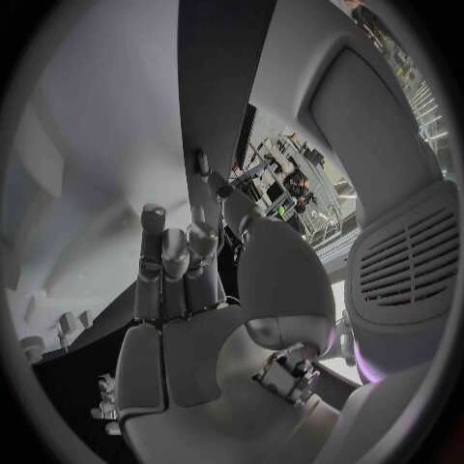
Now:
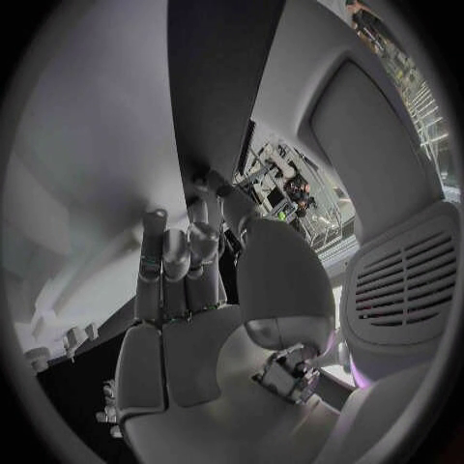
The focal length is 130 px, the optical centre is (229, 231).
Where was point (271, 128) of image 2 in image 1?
[271, 111]
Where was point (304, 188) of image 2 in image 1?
[303, 183]
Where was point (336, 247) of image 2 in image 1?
[335, 243]
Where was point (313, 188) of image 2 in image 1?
[313, 183]
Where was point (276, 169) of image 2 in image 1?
[276, 165]
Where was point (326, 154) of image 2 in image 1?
[326, 138]
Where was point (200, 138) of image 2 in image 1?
[200, 102]
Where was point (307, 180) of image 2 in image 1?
[307, 175]
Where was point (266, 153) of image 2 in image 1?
[265, 148]
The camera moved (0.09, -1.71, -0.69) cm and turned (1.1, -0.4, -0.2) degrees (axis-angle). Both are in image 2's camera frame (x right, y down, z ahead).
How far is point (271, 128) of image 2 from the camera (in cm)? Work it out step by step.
Same point in image 1: (271, 111)
Lens distortion: too large to triangulate
Estimated depth: about 17.9 cm
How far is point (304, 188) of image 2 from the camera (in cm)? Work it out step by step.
Same point in image 1: (303, 183)
Lens distortion: too large to triangulate
Estimated depth: about 238.3 cm
